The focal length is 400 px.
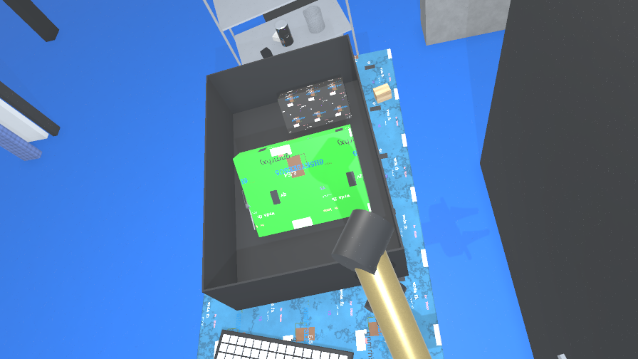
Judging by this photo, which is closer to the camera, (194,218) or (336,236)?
(336,236)

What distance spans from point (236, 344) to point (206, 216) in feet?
0.943

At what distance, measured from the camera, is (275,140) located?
3.771ft

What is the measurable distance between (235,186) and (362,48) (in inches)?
61.76

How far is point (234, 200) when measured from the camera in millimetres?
1077

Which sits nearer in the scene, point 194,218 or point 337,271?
point 337,271

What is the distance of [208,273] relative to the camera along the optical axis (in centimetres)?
82.8

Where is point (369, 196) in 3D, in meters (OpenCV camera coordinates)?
(0.123, 0.041, 0.993)

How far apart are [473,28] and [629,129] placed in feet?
5.625

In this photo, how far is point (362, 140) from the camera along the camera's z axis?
107.8 cm

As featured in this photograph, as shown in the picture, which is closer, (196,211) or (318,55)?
(318,55)

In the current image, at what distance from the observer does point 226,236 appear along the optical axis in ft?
3.158

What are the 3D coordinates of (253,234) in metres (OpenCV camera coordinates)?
(-0.164, 0.139, 1.017)

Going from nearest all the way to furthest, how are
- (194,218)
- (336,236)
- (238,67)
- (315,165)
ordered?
1. (315,165)
2. (336,236)
3. (238,67)
4. (194,218)

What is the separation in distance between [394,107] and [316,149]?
331mm

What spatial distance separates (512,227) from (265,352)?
1016 millimetres

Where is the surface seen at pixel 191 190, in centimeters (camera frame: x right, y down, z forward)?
(-68.2, 5.9, 215.2)

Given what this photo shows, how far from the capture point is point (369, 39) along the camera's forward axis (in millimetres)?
2389

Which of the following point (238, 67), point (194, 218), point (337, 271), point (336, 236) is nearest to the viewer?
point (337, 271)

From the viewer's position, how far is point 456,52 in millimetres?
2184

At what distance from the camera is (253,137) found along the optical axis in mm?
1174

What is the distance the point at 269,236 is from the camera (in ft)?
3.295

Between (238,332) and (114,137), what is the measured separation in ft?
6.659
